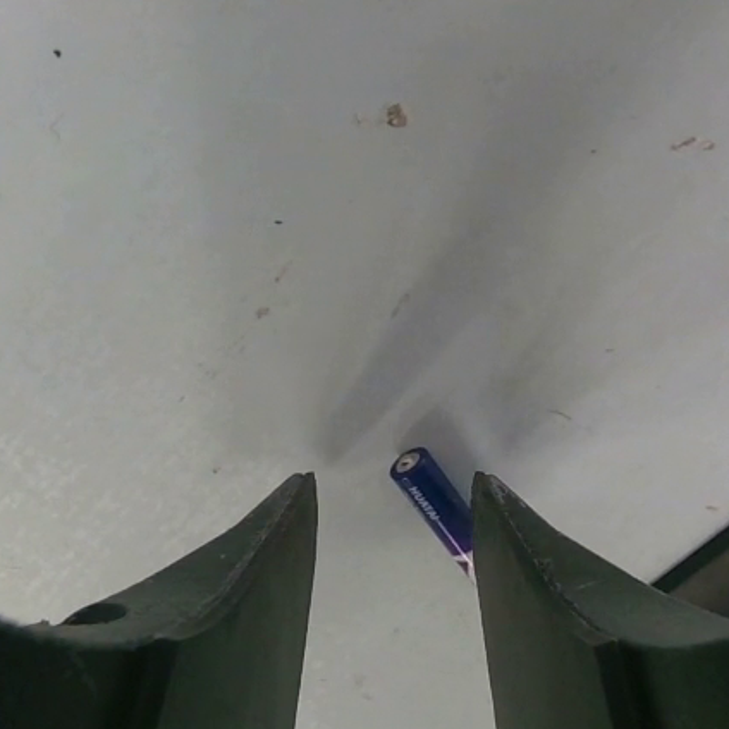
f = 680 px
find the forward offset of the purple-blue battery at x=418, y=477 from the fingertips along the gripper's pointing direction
around 0.006 m
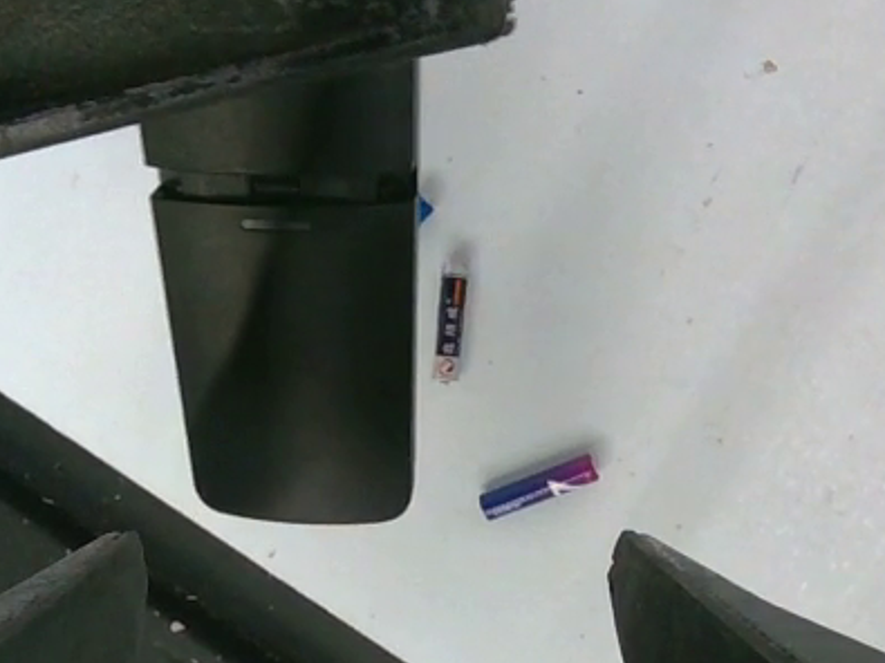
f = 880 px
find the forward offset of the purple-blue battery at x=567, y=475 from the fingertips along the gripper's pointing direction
around 0.111 m
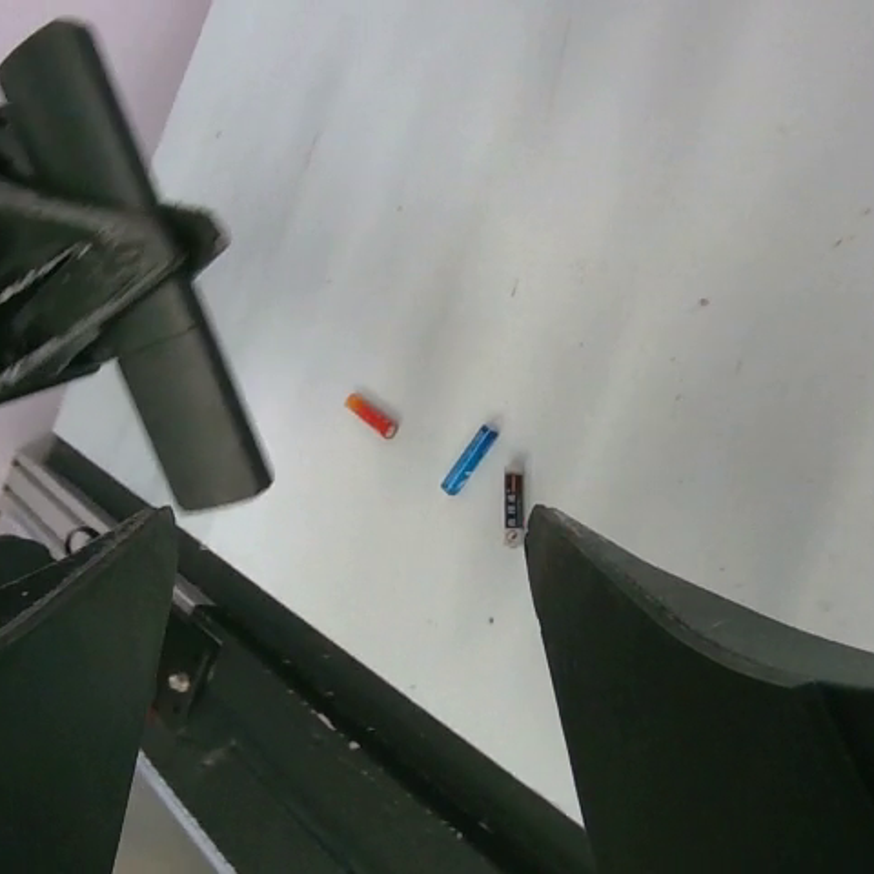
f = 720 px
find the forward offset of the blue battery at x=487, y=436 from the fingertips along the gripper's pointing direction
around 0.166 m
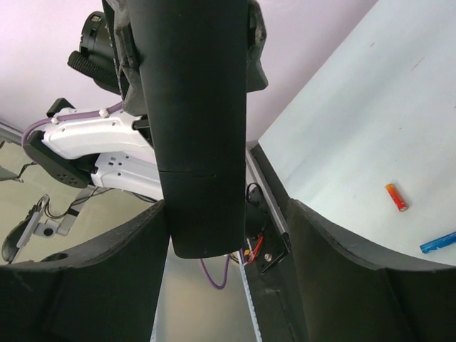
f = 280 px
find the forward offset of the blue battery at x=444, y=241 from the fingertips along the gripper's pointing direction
around 0.051 m
